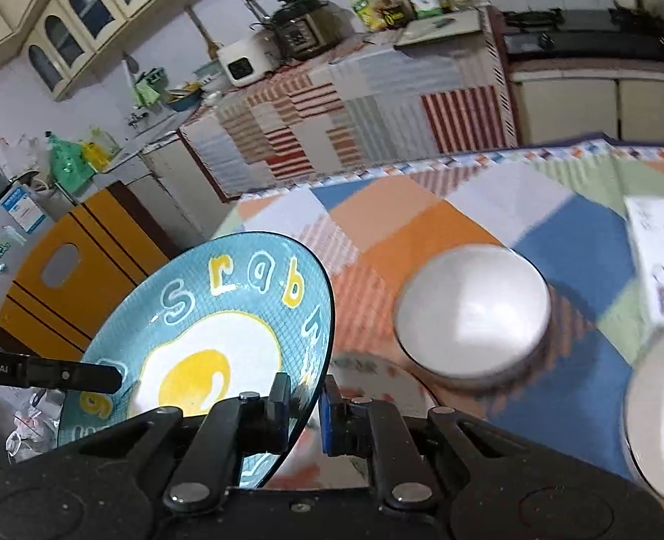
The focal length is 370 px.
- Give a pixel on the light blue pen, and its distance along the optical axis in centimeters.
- Can't see any light blue pen.
- How far is pixel (223,293) to the wooden chair at (68,278)?
- 57.6 centimetres.
- At which pixel can you see a pale plate, and how far away, in centimeters?
- (381,379), 28.0 centimetres
